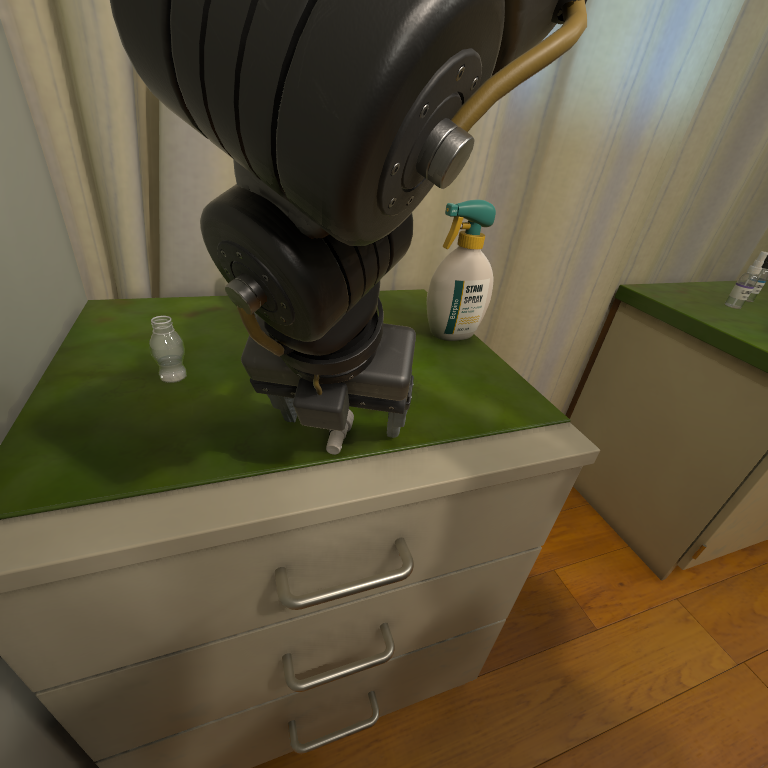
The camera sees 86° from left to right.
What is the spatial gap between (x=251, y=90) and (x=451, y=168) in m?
0.053

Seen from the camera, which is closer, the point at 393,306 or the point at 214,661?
the point at 214,661

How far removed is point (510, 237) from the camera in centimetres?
81.3

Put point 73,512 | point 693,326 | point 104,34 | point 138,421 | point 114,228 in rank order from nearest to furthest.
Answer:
point 73,512 → point 138,421 → point 104,34 → point 114,228 → point 693,326

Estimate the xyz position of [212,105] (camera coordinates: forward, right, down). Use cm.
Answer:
(10.5, -4.4, -7.2)

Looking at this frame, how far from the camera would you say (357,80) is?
0.276 ft

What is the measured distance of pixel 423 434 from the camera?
39.5 centimetres

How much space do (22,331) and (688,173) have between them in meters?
1.179

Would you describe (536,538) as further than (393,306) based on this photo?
No

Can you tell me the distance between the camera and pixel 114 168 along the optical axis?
1.667 ft

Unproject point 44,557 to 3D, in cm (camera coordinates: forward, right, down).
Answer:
(26.0, -21.7, 11.1)

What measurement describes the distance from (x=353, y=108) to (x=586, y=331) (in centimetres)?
101.3

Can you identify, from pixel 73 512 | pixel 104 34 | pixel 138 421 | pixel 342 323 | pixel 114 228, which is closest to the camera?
pixel 342 323

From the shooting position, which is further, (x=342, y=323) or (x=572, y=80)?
(x=572, y=80)

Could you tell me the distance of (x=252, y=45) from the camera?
0.090 m

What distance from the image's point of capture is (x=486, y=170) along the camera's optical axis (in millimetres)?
676

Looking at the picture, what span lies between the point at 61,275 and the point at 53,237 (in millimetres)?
46

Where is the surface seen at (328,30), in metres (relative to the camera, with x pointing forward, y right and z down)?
(0.084, -0.011, -0.072)

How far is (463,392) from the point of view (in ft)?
1.525

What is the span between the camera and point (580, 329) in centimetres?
95.6

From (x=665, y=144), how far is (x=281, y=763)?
4.116ft

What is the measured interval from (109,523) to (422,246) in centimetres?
60.8

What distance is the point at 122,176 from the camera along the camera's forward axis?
0.514 meters
